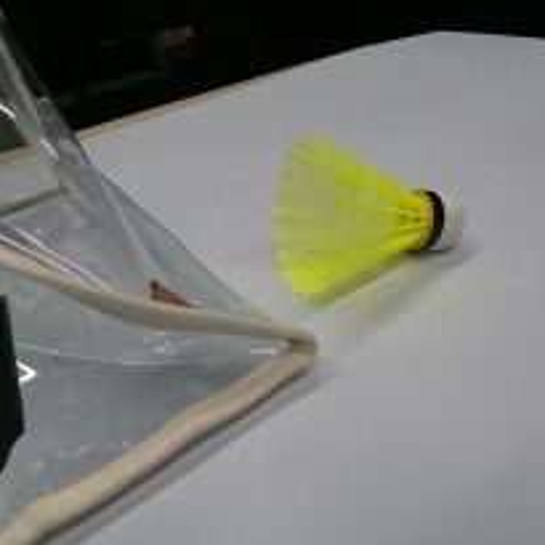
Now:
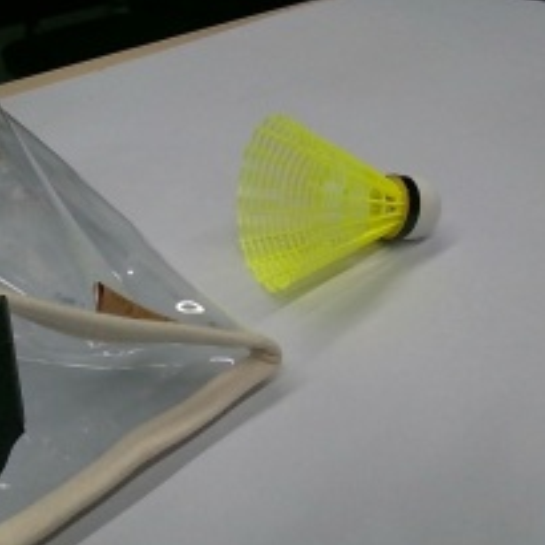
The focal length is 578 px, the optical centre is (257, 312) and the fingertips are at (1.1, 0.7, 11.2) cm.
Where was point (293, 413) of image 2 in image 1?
[328, 400]
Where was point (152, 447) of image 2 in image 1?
[200, 424]
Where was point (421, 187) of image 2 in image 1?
[445, 200]
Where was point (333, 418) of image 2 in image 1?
[366, 403]
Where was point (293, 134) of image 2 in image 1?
[325, 155]
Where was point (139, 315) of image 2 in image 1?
[189, 307]
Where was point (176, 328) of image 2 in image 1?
[222, 317]
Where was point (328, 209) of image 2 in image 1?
[358, 221]
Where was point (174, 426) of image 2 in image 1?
[219, 408]
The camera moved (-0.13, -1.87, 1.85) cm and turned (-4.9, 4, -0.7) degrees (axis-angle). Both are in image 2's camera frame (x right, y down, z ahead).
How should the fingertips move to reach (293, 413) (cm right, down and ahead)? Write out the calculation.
In image 1: (328, 400)
Lens distortion: small
Without the rotation = (328, 400) rotated by (4.9, -4, 0.7) degrees = (286, 350)
Disparity in y = 350 - 413 = -63 px
Pixels from centre = 350 - 312 = 38 px
Depth = (focal length * move down - pixels from centre * move ahead) / disparity = (578 * (-1.87) - 38 * 1.85) / (-63) = (-1080.86 - 70.3) / (-63) = -1151.16 / (-63) = 18.3 cm
Right of the camera = (x - centre x) * depth / focal length = (293 - 257) * 18.3 / 578 = 1.1 cm
Down from the camera = (y - centre y) * depth / focal length = (413 - 312) * 18.3 / 578 = 3.2 cm
Offset = (right, down, depth) - fingertips = (1.1, 3.2, 18.3) - (1.1, 0.7, 11.2) = (0.0, 2.5, 7.1) cm
If I closed now, would that point be between the fingertips? no
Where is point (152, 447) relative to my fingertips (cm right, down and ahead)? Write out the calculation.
In image 1: (200, 424)
Lens distortion: small
Without the rotation = (200, 424) rotated by (4.9, -4, 0.7) degrees = (159, 373)
Disparity in y = 373 - 447 = -74 px
Pixels from centre = 373 - 312 = 61 px
Depth = (focal length * move down - pixels from centre * move ahead) / disparity = (578 * (-1.87) - 61 * 1.85) / (-74) = (-1080.86 - 112.85) / (-74) = -1193.71 / (-74) = 16.1 cm
Right of the camera = (x - centre x) * depth / focal length = (152 - 257) * 16.1 / 578 = -2.9 cm
Down from the camera = (y - centre y) * depth / focal length = (447 - 312) * 16.1 / 578 = 3.8 cm
Offset = (right, down, depth) - fingertips = (-2.9, 3.8, 16.1) - (1.1, 0.7, 11.2) = (-4.0, 3.1, 4.9) cm
If I closed now, would that point be between the fingertips? no
